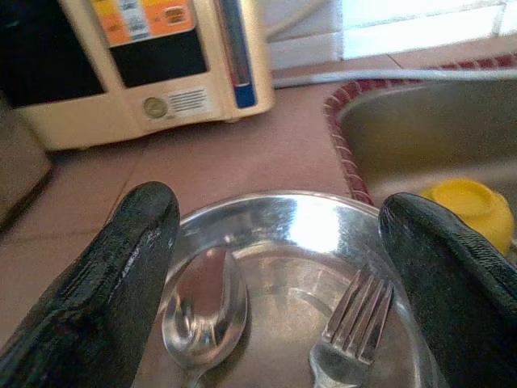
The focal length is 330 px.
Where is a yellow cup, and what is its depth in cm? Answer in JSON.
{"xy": [481, 208], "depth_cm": 32.8}
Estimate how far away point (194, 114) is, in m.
0.282
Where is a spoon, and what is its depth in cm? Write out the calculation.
Position in the image: (203, 322)
Edges: (185, 371), (230, 252)
Apparent size = √((230 - 185)² + (371 - 252)²) = 127 px
Real size ≈ 6.0 cm
Depth = focal length × real size / apparent size = 330 × 6.0 / 127 = 15.6 cm
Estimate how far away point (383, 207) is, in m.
0.103
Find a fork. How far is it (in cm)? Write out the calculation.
Position in the image: (342, 355)
Edges: (327, 324), (377, 344)
Apparent size = √((377 - 327)² + (344 - 324)²) = 54 px
Real size ≈ 2.4 cm
Depth = focal length × real size / apparent size = 330 × 2.4 / 54 = 14.7 cm
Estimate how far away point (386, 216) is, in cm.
10.0
